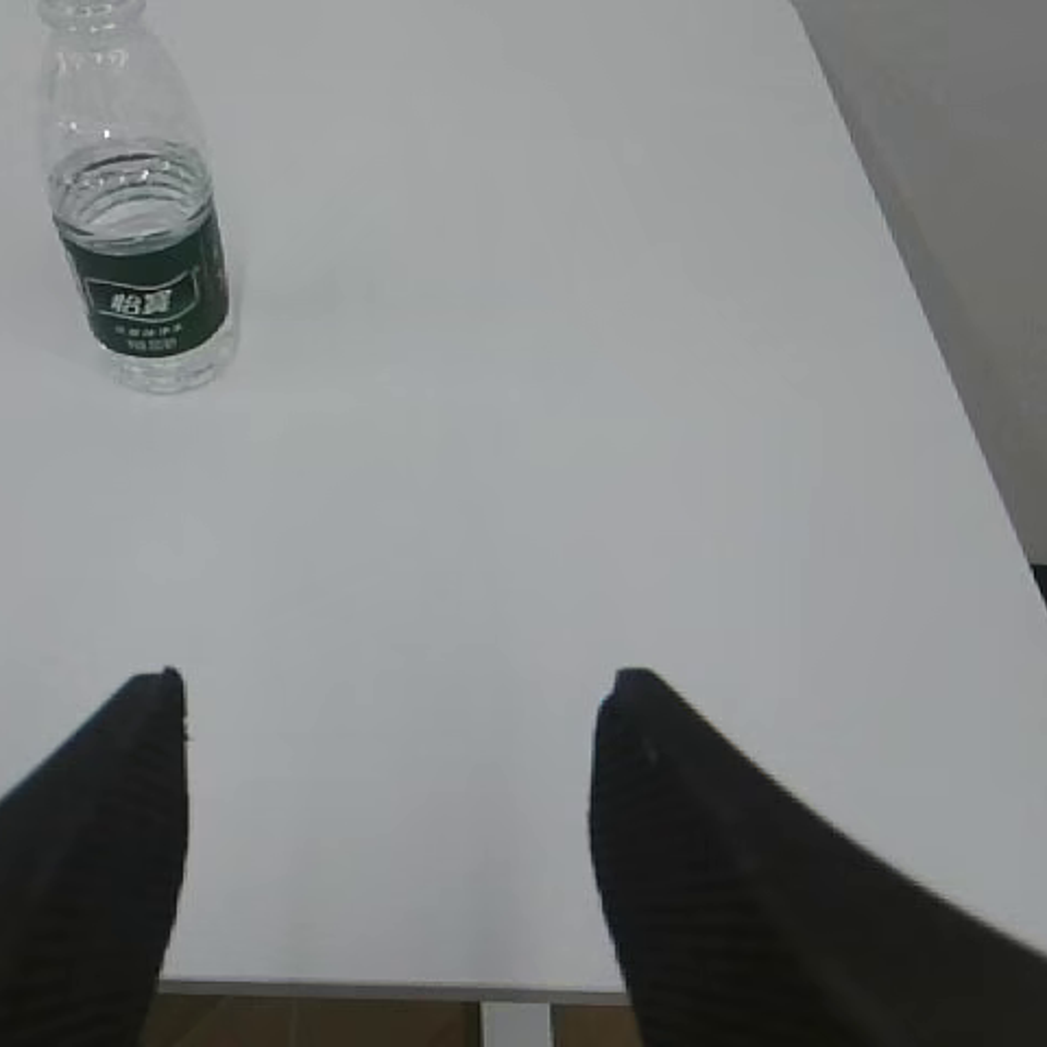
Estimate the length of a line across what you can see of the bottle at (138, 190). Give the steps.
True size ≈ 5.7 cm
Edges: (50, 206), (211, 178)
Size in the image = √((211 - 50)² + (206 - 178)²) = 163 px
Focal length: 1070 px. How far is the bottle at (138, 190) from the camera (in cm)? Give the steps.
Depth = focal length × true size / size in the image = 1070 × 5.7 / 163 = 37.4 cm
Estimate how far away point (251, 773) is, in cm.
34.8
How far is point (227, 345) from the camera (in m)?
0.45
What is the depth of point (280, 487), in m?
0.42
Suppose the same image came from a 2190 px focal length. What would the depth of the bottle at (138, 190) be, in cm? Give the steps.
Depth = focal length × true size / size in the image = 2190 × 5.7 / 163 = 76.6 cm
